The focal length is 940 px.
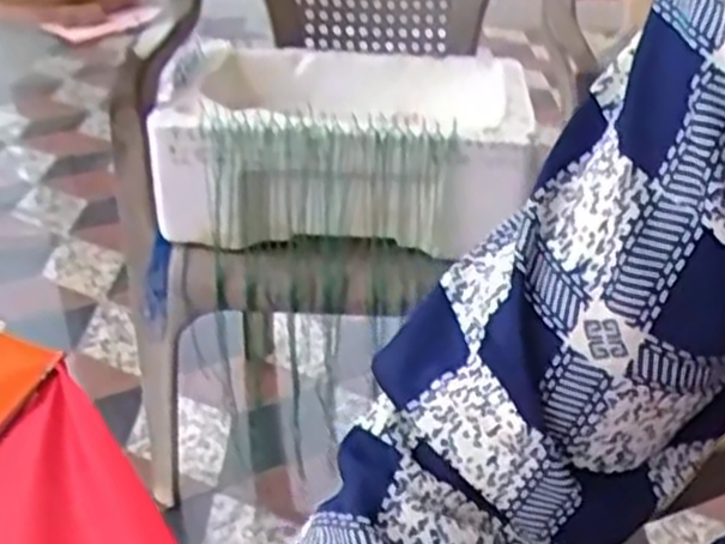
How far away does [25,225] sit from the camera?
1.88 m

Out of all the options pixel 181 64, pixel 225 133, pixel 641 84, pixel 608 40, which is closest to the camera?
pixel 641 84

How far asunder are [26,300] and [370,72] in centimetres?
79.0

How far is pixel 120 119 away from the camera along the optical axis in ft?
3.15

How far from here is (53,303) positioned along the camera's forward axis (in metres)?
1.60

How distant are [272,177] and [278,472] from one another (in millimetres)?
419

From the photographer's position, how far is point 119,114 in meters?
0.96

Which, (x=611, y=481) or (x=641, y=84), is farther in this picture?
(x=611, y=481)

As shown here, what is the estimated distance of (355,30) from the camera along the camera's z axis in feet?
3.94

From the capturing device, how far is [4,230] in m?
1.83

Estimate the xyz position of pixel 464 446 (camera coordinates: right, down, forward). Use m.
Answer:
(0.030, 0.051, 0.273)

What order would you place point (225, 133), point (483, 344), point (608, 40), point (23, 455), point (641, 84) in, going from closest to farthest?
point (641, 84), point (483, 344), point (23, 455), point (225, 133), point (608, 40)

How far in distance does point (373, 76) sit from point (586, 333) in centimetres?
91.5

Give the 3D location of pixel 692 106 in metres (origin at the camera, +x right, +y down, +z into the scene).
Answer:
(0.081, -0.041, 0.229)

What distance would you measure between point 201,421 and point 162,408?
0.704 ft

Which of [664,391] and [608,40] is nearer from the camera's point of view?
[664,391]

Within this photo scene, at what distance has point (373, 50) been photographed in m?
1.19

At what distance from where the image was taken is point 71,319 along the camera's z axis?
1.58m

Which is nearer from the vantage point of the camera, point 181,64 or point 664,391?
point 664,391

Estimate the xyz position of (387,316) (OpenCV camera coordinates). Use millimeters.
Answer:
(25, 44, 928)

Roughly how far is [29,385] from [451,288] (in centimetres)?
18.6

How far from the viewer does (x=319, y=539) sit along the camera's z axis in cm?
27.9

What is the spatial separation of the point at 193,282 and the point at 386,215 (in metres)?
0.20
